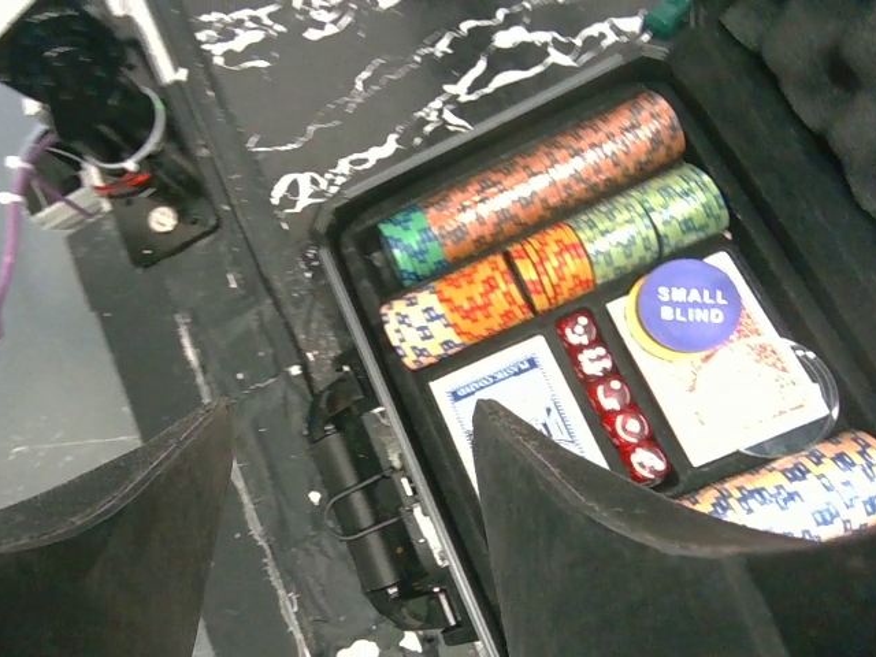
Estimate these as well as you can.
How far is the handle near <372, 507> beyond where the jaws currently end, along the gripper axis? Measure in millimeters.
56 mm

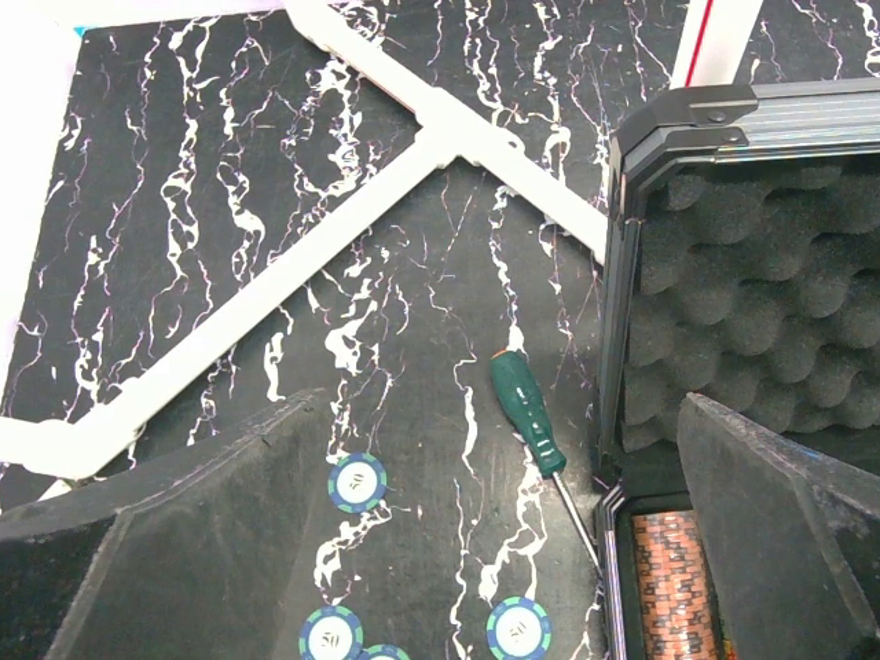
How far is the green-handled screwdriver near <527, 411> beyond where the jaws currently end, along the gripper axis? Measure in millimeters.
131 mm

